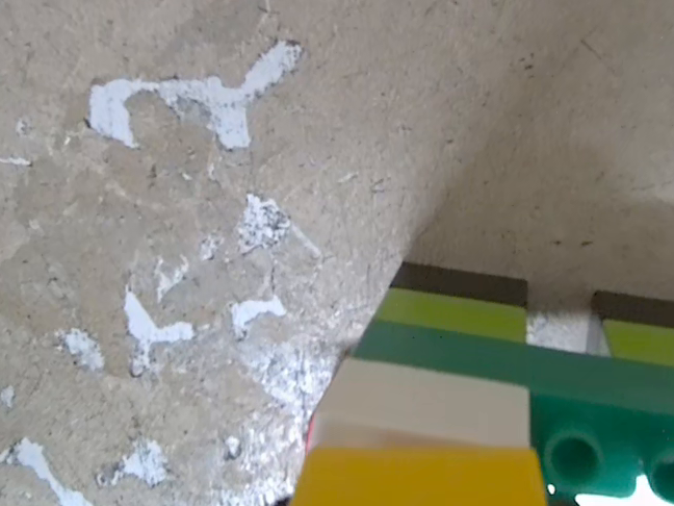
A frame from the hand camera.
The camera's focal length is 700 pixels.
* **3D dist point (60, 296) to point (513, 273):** 12.5cm
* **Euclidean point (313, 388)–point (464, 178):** 6.7cm
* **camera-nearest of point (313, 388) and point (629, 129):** point (629, 129)
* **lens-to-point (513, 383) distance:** 12.6cm
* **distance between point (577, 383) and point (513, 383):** 1.1cm
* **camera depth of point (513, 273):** 17.4cm
